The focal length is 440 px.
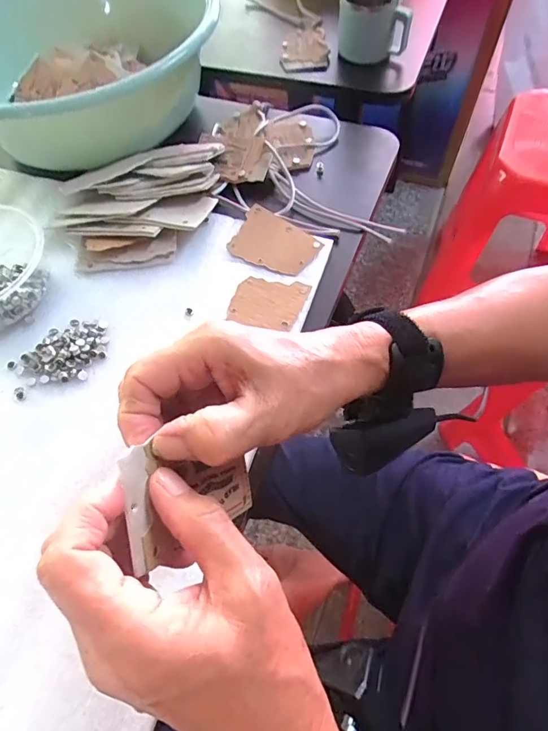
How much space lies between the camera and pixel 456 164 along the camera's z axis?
1532 mm

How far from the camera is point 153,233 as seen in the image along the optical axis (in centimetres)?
37.0

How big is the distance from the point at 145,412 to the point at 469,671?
30.8 cm

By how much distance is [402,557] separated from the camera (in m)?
0.456

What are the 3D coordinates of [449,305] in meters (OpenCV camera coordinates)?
(0.109, -0.037, 0.271)

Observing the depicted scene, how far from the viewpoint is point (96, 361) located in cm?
32.9

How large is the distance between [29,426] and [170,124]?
1.164 ft

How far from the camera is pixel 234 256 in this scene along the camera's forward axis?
1.237 feet

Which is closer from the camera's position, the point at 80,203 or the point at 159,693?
the point at 159,693

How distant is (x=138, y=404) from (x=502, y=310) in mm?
222

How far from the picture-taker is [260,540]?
0.985 meters

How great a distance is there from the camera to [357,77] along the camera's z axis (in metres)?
0.571

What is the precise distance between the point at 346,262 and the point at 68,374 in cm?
24.6

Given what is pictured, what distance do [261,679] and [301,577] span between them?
0.639 meters

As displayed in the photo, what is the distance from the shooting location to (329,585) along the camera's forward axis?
28.33 inches

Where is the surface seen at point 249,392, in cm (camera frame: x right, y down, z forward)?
(-1.1, 1.2, 20.0)

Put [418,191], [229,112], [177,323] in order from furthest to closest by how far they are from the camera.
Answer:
[418,191]
[229,112]
[177,323]

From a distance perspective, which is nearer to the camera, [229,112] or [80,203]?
[80,203]

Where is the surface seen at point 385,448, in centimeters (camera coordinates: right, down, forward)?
(6.9, 5.1, 27.0)

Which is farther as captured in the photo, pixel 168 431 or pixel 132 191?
pixel 132 191

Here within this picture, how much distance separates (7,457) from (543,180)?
93.8 centimetres

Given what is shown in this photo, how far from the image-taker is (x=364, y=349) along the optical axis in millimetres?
232

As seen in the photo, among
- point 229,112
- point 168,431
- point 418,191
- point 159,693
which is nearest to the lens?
point 159,693
